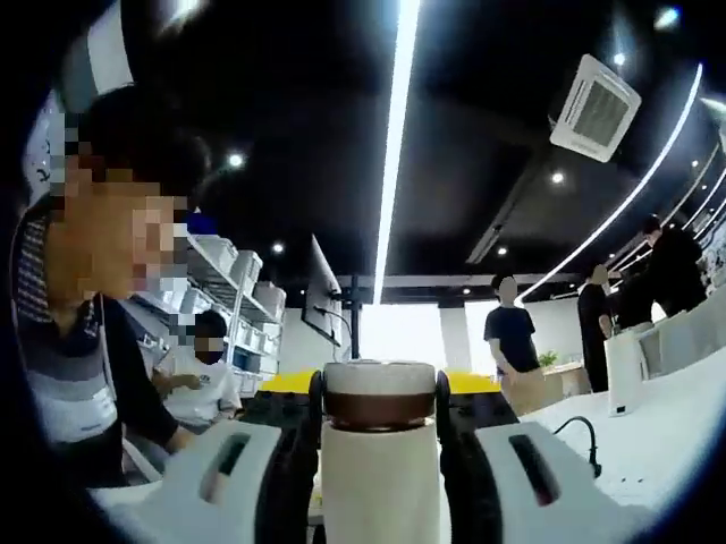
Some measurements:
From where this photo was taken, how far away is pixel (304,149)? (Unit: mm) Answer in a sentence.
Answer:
Pixel (304,149) lies at roughly 2100 mm from the camera.
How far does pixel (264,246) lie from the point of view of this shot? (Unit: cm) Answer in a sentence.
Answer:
Pixel (264,246) has a depth from the camera of 350 cm.
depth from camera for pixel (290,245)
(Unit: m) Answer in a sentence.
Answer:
Seen from the camera, pixel (290,245) lies at a depth of 3.49 m.
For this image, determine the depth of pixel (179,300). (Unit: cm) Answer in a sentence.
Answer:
The camera is separated from pixel (179,300) by 129 cm.
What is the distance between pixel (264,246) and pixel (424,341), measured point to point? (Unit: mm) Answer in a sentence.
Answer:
A string stretched from pixel (264,246) to pixel (424,341) would measure 3395 mm.
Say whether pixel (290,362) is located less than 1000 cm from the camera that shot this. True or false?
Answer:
True.
